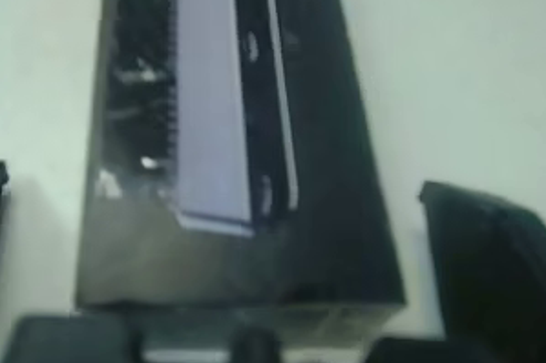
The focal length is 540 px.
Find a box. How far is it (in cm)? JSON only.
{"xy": [234, 214], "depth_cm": 9.3}
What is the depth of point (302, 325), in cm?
9.3
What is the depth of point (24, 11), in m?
0.146
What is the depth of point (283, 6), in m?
0.118
